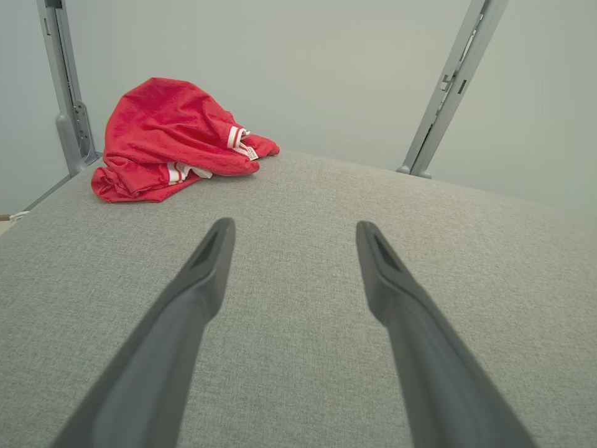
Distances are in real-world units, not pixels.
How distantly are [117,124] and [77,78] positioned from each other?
62.4 cm

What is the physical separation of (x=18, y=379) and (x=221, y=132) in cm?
30.9

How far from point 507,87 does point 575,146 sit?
11.06 inches

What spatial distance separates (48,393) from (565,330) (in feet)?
1.490

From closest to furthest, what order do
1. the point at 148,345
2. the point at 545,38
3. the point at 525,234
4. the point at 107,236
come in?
1. the point at 148,345
2. the point at 107,236
3. the point at 525,234
4. the point at 545,38

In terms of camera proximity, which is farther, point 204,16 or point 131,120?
point 204,16

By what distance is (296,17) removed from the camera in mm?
686

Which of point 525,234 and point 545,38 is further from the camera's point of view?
point 545,38

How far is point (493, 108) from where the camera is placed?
78.8cm

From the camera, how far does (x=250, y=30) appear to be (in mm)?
706

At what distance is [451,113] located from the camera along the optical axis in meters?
0.803

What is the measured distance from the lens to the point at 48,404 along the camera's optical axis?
188 mm

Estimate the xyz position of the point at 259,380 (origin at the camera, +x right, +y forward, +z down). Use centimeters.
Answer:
(-2.9, 22.4, 11.5)

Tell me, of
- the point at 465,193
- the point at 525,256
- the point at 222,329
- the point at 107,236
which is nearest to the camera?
the point at 222,329

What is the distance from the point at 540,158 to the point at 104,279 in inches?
41.97

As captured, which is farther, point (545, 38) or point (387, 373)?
point (545, 38)

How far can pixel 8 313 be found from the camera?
22.0 centimetres

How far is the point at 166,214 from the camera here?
33.0 centimetres

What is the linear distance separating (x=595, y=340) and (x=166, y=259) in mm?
436

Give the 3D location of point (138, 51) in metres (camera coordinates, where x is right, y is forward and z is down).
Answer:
(-0.414, 0.739, -0.446)

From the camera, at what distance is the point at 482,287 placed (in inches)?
13.01

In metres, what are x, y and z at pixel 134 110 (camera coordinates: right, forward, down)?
(-0.207, 0.365, -0.144)

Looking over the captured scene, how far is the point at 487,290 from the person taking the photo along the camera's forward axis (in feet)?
1.080
